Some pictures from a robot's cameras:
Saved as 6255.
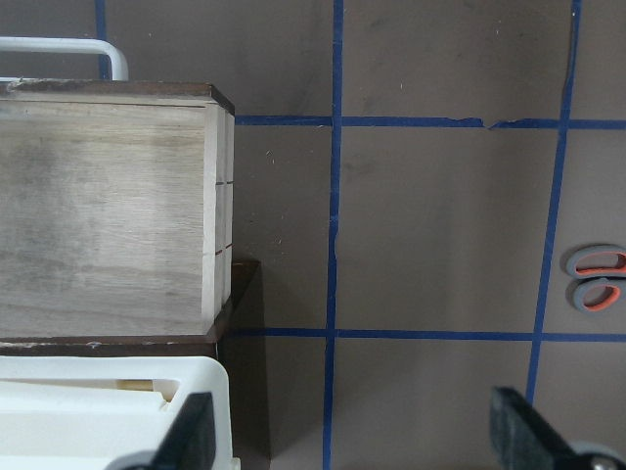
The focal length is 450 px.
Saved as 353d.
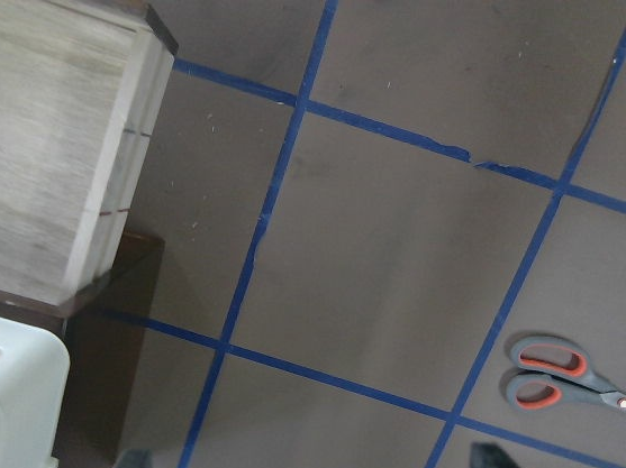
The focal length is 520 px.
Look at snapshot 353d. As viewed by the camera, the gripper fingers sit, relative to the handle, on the left.
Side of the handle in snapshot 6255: right.
